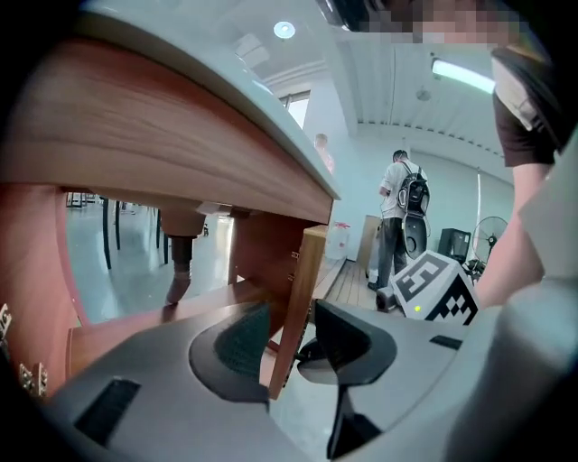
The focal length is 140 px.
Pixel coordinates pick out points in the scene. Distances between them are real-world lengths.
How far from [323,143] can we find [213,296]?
20.07 inches

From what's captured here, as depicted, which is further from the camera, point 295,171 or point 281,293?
point 281,293

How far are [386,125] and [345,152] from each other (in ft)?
3.686

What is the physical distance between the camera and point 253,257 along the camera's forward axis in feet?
1.684

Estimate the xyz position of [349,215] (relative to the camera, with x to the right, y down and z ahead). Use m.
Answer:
(1.143, -0.325, 2.597)

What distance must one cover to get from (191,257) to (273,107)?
0.905 ft

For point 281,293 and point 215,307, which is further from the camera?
point 281,293

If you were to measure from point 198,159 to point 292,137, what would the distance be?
3.70 inches

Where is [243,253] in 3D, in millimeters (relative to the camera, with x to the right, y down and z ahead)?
(-199, 90, 543)

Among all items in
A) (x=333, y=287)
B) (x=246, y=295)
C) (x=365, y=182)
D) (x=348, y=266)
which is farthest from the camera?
(x=365, y=182)

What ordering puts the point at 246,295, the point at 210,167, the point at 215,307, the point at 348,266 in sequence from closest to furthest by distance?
the point at 210,167 < the point at 215,307 < the point at 246,295 < the point at 348,266

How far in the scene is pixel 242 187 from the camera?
0.111 m

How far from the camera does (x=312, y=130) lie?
2.961m

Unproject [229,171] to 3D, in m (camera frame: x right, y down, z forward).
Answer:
(-0.048, -0.046, 0.096)

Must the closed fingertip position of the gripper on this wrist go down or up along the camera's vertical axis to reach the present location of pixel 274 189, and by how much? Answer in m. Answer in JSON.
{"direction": "up", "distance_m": 0.100}

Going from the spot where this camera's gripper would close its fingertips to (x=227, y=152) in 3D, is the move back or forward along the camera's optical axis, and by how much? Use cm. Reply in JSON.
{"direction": "back", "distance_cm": 2.2}

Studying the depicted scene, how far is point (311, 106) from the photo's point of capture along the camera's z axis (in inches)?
116.29

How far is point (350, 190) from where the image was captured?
101.69 inches

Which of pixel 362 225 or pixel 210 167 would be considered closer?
pixel 210 167

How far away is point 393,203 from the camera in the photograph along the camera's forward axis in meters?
1.260

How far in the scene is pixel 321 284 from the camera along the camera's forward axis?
1.039 meters

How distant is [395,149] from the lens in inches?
82.77

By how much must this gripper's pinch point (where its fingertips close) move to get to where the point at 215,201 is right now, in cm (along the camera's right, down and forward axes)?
(-6.4, -7.6, -1.8)

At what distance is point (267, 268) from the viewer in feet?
1.564

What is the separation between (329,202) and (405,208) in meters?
1.272

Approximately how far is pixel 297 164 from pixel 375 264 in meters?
2.221

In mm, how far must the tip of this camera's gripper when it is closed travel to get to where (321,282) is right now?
1057
